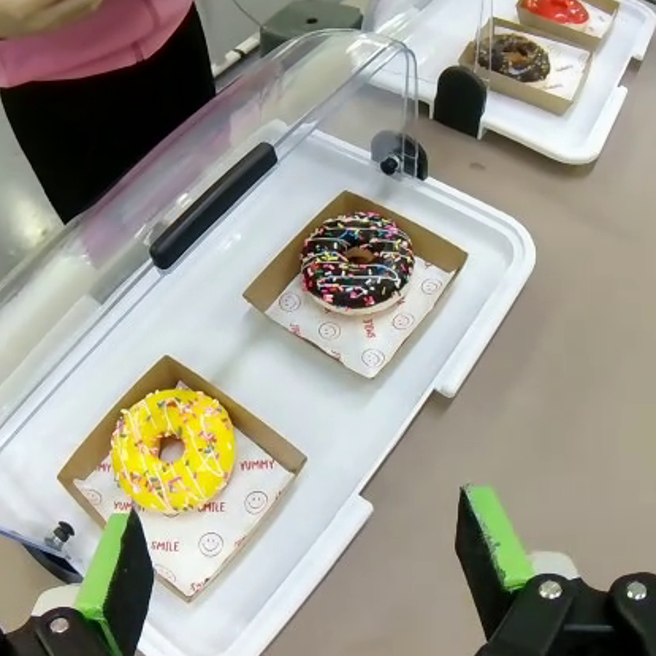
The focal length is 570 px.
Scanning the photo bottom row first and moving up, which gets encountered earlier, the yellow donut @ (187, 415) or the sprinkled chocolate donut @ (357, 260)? the yellow donut
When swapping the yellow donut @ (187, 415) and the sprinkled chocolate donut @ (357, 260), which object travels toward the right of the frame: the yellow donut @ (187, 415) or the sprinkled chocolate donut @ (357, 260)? the yellow donut
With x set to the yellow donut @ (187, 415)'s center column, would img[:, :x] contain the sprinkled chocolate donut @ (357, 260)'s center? no
